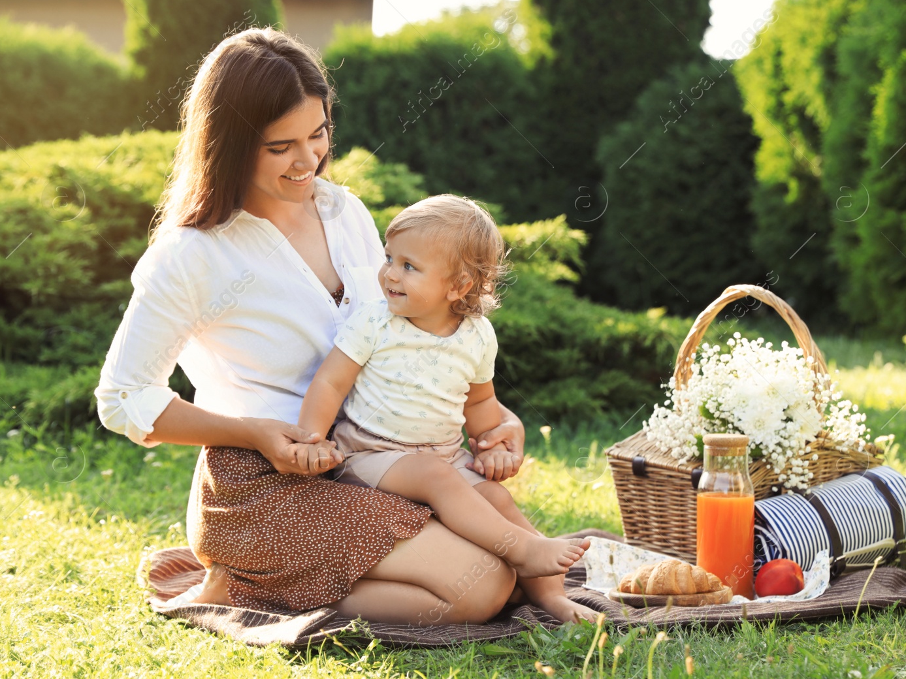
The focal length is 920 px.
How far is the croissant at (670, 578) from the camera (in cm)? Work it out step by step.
Edges: (619, 584), (722, 584)
Real span: about 29.0 cm
Span in the image = 722 - 619 = 103 px
Depth = focal length * real span / span in the image = 920 * 29.0 / 103 = 259.0 cm
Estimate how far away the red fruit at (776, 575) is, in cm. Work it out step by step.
Edges: (754, 582), (804, 582)
Real span: about 14.5 cm
Span in the image = 804 - 754 = 50 px
Depth = focal length * real span / span in the image = 920 * 14.5 / 50 = 266.8 cm
